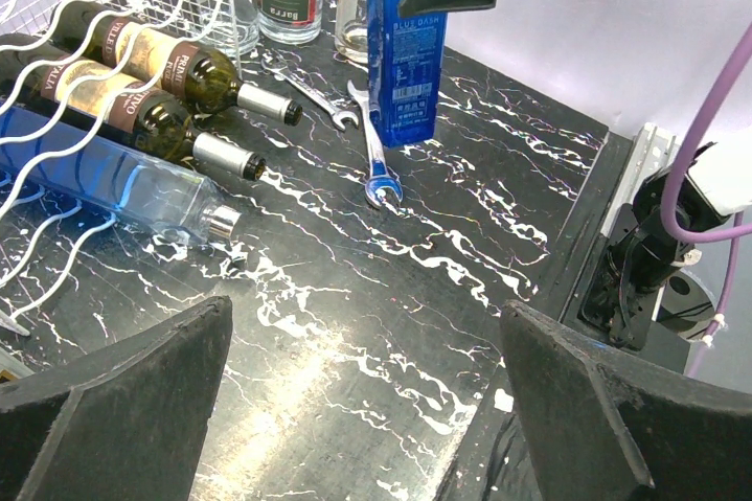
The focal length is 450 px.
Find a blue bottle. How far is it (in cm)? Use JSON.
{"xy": [406, 40], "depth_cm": 40.8}
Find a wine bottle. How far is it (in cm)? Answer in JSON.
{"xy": [199, 74], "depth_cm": 49.4}
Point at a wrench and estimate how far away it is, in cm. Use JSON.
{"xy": [381, 182], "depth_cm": 52.4}
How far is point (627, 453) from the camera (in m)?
0.077
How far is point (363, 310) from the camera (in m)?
0.439
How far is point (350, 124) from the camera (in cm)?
58.1
